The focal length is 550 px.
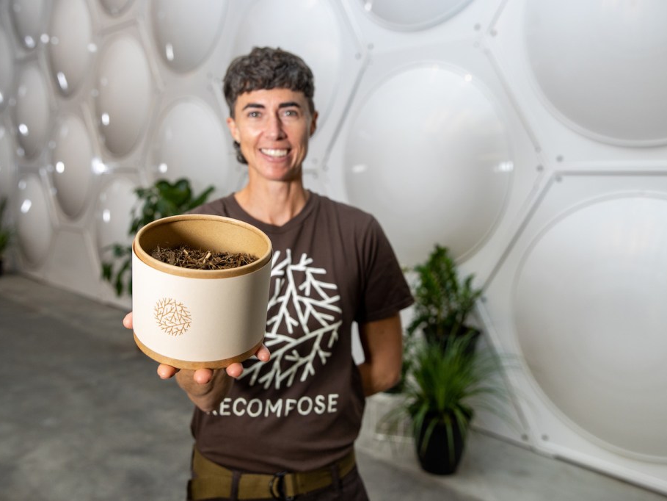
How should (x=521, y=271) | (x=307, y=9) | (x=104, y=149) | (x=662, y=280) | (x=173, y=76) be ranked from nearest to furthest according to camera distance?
1. (x=662, y=280)
2. (x=521, y=271)
3. (x=307, y=9)
4. (x=173, y=76)
5. (x=104, y=149)

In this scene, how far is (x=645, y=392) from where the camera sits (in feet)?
6.81

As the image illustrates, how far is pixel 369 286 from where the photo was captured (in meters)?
1.07

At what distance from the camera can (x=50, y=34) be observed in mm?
5008

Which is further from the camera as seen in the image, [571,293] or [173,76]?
[173,76]

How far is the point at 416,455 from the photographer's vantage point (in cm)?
243

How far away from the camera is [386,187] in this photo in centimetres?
268

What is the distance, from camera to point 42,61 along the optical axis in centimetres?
521

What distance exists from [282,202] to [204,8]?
296cm

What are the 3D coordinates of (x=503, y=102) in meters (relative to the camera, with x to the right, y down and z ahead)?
(0.72, -0.62, 2.36)

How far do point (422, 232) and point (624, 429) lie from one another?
1.14m

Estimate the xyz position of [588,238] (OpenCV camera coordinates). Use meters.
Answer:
(0.98, -0.05, 2.16)

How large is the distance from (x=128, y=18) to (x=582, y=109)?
3.45 m

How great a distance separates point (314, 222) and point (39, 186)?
5276 mm

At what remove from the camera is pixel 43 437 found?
8.43 ft

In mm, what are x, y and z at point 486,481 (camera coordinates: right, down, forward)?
(614, 929, 2246)

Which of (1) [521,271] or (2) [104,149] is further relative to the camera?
(2) [104,149]

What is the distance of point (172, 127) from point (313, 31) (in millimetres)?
1436

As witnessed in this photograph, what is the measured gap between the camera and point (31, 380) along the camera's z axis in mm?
3172

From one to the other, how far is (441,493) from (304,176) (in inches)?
70.7

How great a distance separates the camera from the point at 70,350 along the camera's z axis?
3.66m

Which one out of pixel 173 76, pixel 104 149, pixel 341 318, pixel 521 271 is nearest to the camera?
pixel 341 318
